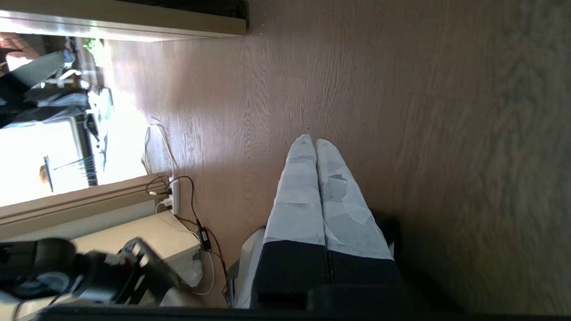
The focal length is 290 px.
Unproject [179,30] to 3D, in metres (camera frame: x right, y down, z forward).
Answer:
(-0.274, -0.335, 0.735)

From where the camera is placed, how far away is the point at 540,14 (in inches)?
14.88

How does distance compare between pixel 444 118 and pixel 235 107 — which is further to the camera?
pixel 235 107

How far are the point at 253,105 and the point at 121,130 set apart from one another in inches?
71.17

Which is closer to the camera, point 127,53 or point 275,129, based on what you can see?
point 275,129

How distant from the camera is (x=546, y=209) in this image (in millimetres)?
416

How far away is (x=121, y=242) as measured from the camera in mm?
1326

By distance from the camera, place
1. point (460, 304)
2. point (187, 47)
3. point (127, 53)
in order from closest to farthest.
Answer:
point (460, 304) < point (187, 47) < point (127, 53)

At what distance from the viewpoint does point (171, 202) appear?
1.526 m

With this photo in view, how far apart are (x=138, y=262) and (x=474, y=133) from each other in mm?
691

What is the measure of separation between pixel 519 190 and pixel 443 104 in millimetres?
176

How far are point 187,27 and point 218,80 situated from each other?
30.2 centimetres

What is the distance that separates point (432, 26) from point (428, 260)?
0.434 metres

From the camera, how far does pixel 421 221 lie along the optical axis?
56.2 centimetres

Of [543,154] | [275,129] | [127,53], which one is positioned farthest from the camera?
[127,53]

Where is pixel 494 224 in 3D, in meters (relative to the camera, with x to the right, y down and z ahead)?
(0.343, 0.104, 0.470)

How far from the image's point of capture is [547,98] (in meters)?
0.390

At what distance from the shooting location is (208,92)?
107.0 centimetres

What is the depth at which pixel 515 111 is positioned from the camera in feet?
1.371

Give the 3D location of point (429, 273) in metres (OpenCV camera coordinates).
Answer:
(0.288, 0.226, 0.573)

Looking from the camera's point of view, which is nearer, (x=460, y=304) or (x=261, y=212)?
(x=460, y=304)

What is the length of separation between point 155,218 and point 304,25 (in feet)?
4.170

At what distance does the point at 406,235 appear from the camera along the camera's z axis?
0.593m
